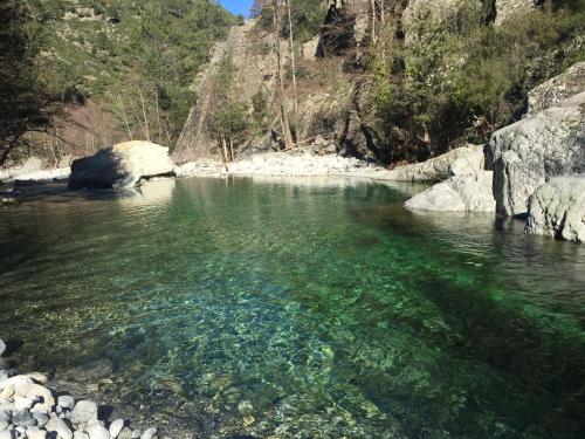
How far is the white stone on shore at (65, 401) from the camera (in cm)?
473.8
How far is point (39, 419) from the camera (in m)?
4.30
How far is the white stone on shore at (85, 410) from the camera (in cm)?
453.1
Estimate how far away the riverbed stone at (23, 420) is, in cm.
421.5
